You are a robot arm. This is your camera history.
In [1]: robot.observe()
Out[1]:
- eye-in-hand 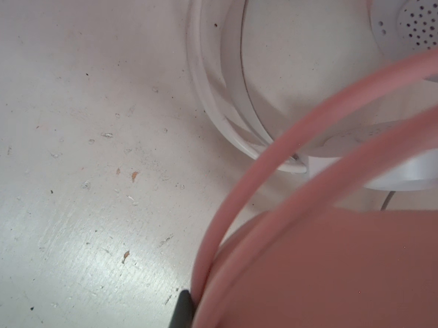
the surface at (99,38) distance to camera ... 16.5 cm
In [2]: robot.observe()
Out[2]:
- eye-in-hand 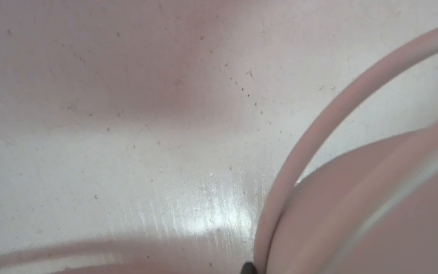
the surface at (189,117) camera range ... 13.1 cm
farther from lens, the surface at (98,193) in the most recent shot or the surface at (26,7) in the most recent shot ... the surface at (98,193) in the most recent shot
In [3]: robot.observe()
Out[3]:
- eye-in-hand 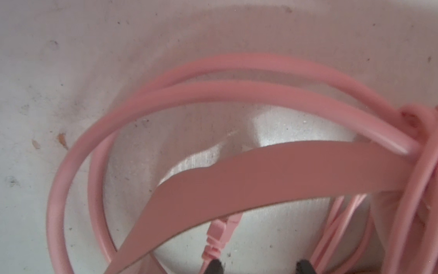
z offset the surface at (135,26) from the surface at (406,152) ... 4.4 cm
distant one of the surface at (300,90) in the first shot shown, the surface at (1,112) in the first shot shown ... the surface at (300,90) in the first shot shown
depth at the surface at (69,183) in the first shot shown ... 17.4 cm
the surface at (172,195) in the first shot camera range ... 20.4 cm
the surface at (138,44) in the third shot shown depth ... 11.4 cm
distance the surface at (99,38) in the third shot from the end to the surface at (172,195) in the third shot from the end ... 12.1 cm
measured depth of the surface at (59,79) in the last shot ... 12.3 cm
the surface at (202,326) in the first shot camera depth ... 6.9 cm
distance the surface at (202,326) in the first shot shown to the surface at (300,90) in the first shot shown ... 20.5 cm
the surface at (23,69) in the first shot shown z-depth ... 15.2 cm
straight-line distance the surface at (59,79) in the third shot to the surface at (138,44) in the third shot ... 3.8 cm
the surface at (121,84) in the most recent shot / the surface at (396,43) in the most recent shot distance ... 12.3 cm
